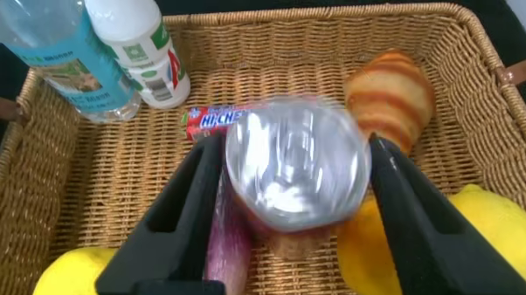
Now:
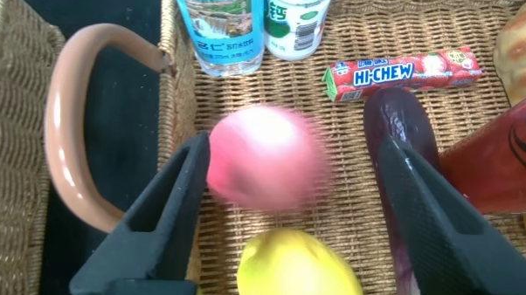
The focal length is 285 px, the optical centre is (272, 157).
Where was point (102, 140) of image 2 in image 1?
out of view
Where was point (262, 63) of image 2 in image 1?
[140, 111]
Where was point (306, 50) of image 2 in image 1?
[168, 100]
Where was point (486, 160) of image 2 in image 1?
hidden
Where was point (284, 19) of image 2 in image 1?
[132, 77]
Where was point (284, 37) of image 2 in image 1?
[143, 90]
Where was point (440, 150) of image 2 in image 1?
hidden
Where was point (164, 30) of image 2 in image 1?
[23, 86]
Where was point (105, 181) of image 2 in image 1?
out of view
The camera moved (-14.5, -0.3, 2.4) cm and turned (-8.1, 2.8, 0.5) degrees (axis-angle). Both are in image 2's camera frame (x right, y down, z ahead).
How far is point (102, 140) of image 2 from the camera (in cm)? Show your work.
Same point in image 1: out of view, so can't triangulate
Depth by eye ~ 23.8 cm
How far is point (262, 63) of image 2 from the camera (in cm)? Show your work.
Same point in image 1: (140, 111)
Lens distortion: small
Corrected for the turn = (140, 111) rotated by (8.1, -2.8, -0.5) degrees = (117, 68)
Shift in x = 117 - 262 = -145 px
Pixels from centre = 117 - 272 = -155 px
Depth = (focal length * move right - pixels from centre * move ahead) / shift = (285 * (-14.5) - (-155) * 2.4) / (-145) = (-4132.5 - (-372)) / (-145) = -3760.5 / (-145) = 25.9 cm
